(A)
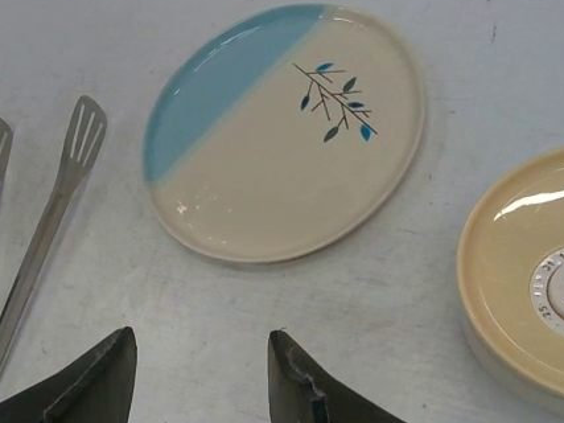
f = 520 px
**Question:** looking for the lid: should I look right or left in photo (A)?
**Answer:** Right.

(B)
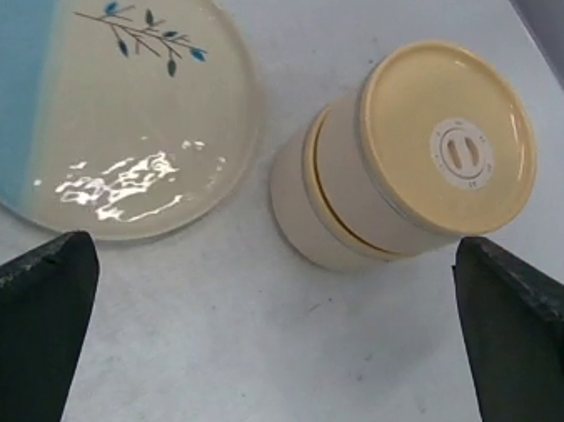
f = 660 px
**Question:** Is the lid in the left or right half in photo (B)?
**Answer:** Right.

